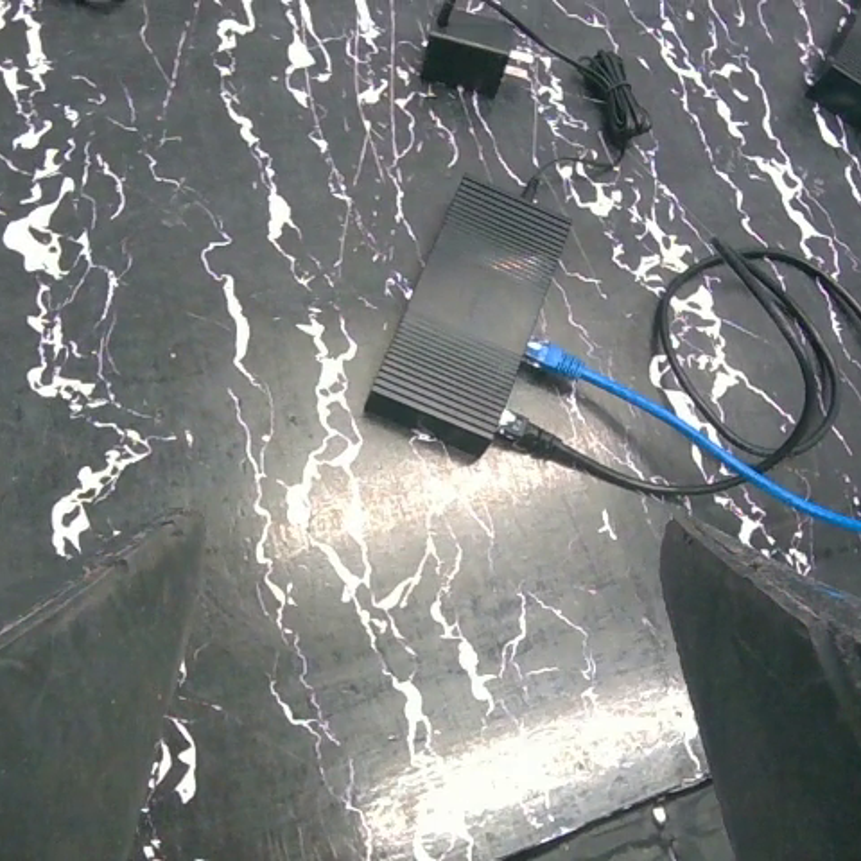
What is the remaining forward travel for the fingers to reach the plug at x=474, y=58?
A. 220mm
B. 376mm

B

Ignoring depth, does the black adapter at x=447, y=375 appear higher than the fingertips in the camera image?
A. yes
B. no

A

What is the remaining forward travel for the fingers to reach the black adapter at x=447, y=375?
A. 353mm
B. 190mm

B

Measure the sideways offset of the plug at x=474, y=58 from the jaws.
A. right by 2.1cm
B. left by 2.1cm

A

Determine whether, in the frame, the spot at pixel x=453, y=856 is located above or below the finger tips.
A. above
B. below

B

